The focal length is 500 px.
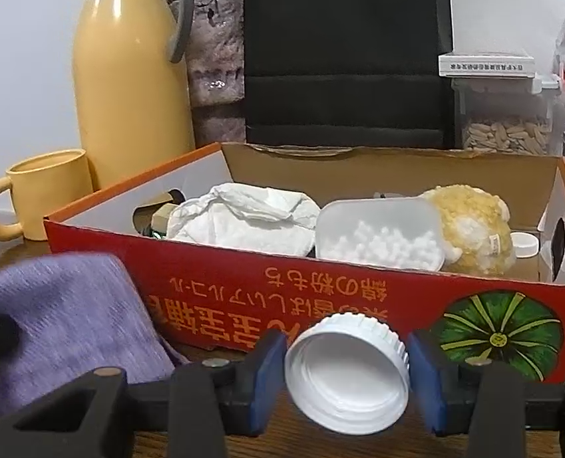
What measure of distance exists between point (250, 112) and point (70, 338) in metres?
0.47

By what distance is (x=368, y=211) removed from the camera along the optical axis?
0.26 metres

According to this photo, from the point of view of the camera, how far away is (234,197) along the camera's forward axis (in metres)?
0.31

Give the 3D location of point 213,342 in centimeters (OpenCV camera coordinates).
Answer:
(-4.0, 6.4, 27.6)

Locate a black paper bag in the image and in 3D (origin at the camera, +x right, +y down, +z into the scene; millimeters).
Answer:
(348,35), at (73, -226, 546)

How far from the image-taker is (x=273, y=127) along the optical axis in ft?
2.07

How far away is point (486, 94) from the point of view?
1.599ft

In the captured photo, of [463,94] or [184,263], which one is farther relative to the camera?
[463,94]

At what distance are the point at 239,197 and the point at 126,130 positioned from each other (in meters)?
0.28

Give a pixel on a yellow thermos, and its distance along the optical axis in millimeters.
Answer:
(132, 68), 509 millimeters

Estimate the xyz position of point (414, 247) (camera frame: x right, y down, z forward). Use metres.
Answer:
(0.066, 0.009, 0.243)

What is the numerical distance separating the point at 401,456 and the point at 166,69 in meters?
0.47

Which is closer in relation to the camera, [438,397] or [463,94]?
[438,397]

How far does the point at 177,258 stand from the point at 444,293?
0.454 ft

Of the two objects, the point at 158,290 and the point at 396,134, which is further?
the point at 396,134

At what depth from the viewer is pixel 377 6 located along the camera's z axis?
0.52 m

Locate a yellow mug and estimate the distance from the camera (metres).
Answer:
[38,195], 0.477 metres

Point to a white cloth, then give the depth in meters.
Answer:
(245,215), 0.311 meters

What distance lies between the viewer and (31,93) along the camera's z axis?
0.98 meters

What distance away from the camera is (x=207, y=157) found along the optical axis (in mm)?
478

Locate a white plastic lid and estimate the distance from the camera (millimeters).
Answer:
(348,384), 142 millimeters

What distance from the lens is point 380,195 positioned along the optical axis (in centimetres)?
43.8
